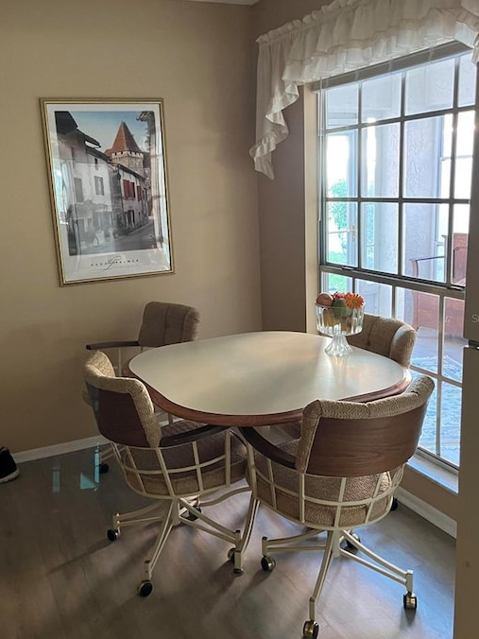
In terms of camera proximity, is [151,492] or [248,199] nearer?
[151,492]

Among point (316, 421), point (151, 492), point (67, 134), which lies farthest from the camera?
point (67, 134)

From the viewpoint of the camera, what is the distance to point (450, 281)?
100 inches

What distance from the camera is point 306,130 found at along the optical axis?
10.6 ft

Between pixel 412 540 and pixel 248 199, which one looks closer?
pixel 412 540

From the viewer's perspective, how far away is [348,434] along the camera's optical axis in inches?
72.5

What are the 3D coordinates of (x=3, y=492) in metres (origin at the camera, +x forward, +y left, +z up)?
(3.08, 1.23, -0.90)

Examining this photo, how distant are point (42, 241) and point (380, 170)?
1806 mm

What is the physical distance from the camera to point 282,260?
360 centimetres

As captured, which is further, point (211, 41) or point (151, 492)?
point (211, 41)

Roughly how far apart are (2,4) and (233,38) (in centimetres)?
128

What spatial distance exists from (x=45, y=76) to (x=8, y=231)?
0.84m

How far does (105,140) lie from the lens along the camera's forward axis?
3.29m

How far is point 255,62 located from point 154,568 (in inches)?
111

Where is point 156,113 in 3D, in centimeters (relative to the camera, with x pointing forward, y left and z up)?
(339, 47, 117)

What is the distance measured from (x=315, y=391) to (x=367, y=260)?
3.62 ft

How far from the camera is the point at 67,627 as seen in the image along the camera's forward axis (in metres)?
2.12

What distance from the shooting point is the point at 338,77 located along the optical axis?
299cm

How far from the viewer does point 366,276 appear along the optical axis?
9.94 feet

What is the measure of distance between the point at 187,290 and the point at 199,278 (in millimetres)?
109

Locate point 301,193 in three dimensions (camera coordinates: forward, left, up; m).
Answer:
(3.31, -0.34, 0.69)

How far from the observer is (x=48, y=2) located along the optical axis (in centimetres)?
303

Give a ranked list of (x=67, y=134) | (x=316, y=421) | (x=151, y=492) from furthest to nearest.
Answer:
(x=67, y=134), (x=151, y=492), (x=316, y=421)
